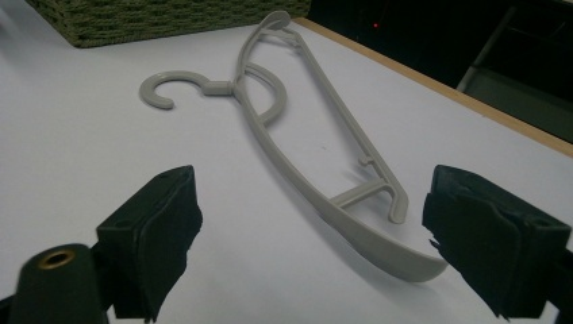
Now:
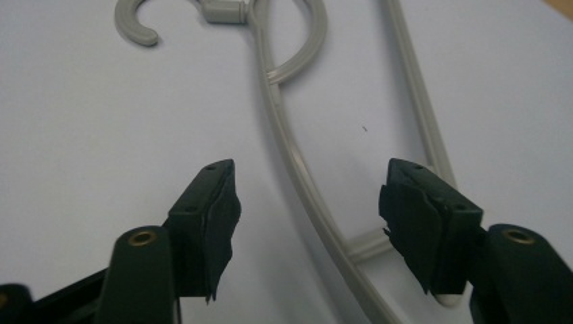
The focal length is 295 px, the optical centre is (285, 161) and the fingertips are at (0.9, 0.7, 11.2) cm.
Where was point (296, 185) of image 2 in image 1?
[288, 178]
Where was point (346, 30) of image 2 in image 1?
[299, 96]
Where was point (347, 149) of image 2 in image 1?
[316, 158]
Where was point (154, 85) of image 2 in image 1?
[176, 131]
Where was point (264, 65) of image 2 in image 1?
[251, 111]
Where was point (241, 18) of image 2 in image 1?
[229, 91]
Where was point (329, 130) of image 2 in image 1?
[301, 149]
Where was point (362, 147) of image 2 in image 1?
[326, 157]
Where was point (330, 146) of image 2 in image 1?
[305, 157]
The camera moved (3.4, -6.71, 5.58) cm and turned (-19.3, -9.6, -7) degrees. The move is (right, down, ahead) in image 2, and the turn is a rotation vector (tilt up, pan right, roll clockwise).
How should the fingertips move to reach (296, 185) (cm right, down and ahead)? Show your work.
Same point in image 1: (288, 178)
Lens distortion: small
With the camera's turn undone = (288, 178) rotated by (19.3, 9.6, 7) degrees = (344, 79)
Disparity in y = 79 - 185 = -106 px
Pixels from centre = 79 - 161 = -82 px
Depth = (focal length * move down - pixels from centre * move ahead) / disparity = (295 * (-6.71) - (-82) * 5.58) / (-106) = (-1979.45 - (-457.56)) / (-106) = -1521.89 / (-106) = 14.4 cm
Right of the camera = (x - centre x) * depth / focal length = (296 - 285) * 14.4 / 295 = 0.5 cm
Down from the camera = (y - centre y) * depth / focal length = (185 - 161) * 14.4 / 295 = 1.2 cm
Offset = (right, down, depth) - fingertips = (0.5, 1.2, 14.4) - (0.9, 0.7, 11.2) = (-0.4, 0.5, 3.2) cm
Between the fingers? no
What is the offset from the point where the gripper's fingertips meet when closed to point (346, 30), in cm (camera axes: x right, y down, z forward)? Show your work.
Same point in image 1: (299, 96)
Lens distortion: small
With the camera's turn undone = (299, 96) rotated by (19.3, 9.6, 7) degrees = (372, -19)
Disparity in y = -19 - 30 = -49 px
Pixels from centre = -19 - 161 = -180 px
Depth = (focal length * move down - pixels from centre * move ahead) / disparity = (295 * (-6.71) - (-180) * 5.58) / (-49) = (-1979.45 - (-1004.4)) / (-49) = -975.05 / (-49) = 19.9 cm
Right of the camera = (x - centre x) * depth / focal length = (346 - 285) * 19.9 / 295 = 4.1 cm
Down from the camera = (y - centre y) * depth / focal length = (30 - 161) * 19.9 / 295 = -8.8 cm
Offset = (right, down, depth) - fingertips = (4.1, -8.8, 19.9) - (0.9, 0.7, 11.2) = (3.2, -9.5, 8.7) cm
Between the fingers? no
